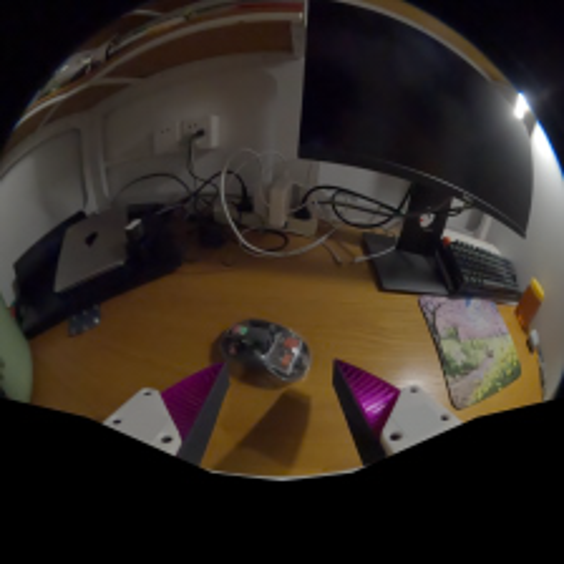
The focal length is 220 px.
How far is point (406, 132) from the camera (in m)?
0.201
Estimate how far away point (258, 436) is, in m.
0.167
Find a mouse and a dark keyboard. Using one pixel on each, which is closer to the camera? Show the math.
Mouse: pixel (278, 348), depth ≈ 21.5 cm
Dark keyboard: pixel (467, 268), depth ≈ 31.4 cm
Comparison: 21.5 < 31.4
Closer to the camera: mouse
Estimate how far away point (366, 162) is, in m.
0.238
